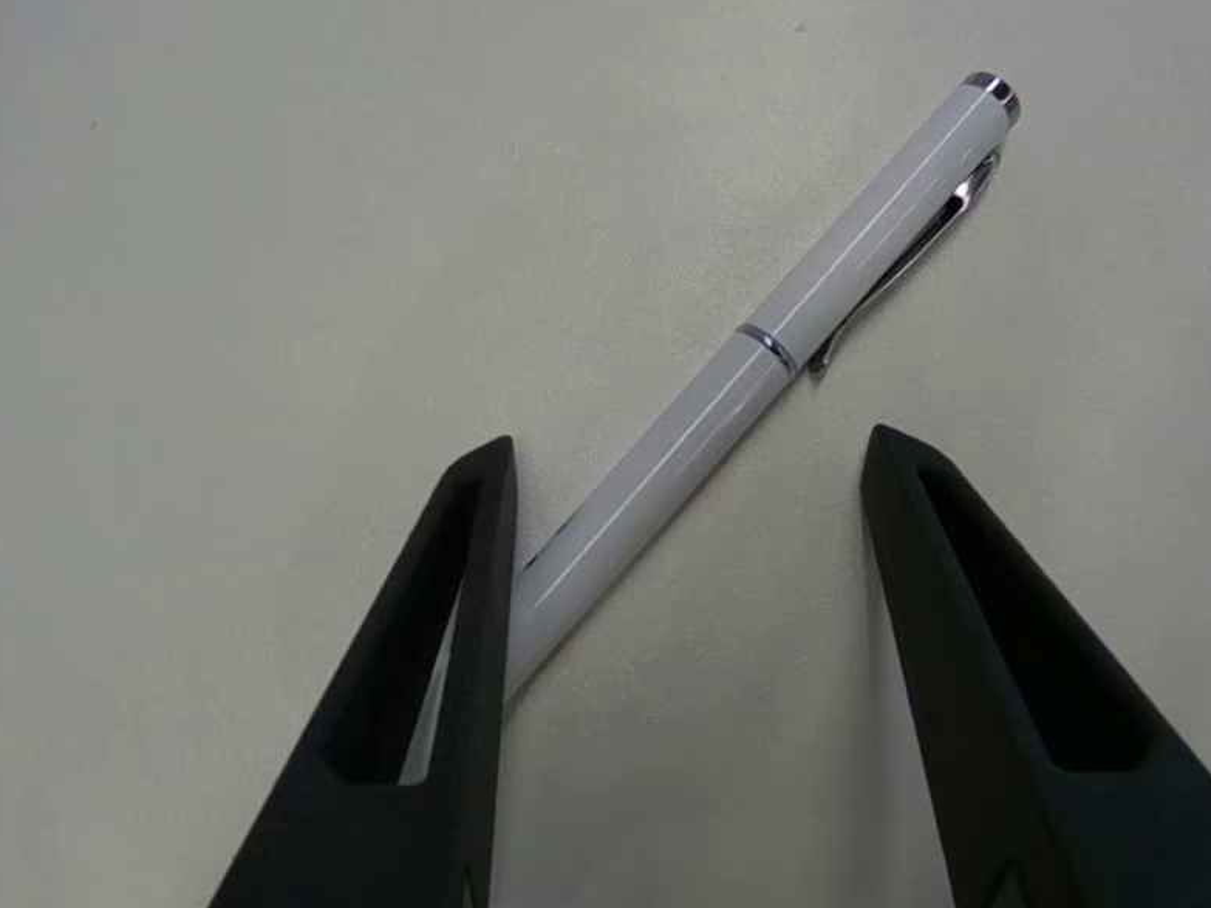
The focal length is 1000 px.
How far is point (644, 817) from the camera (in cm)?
11.5
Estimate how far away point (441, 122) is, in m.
0.127
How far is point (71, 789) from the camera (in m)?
0.118
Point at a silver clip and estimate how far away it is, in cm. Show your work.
Position in the image: (962, 197)
Opposite edges: (808, 371), (998, 159)
Size in pixels = √((998 - 808)² + (371 - 159)²) = 285 px
True size ≈ 3.6 cm
Distance from the camera = focal length × true size / size in pixels = 1000 × 3.6 / 285 = 12.6 cm
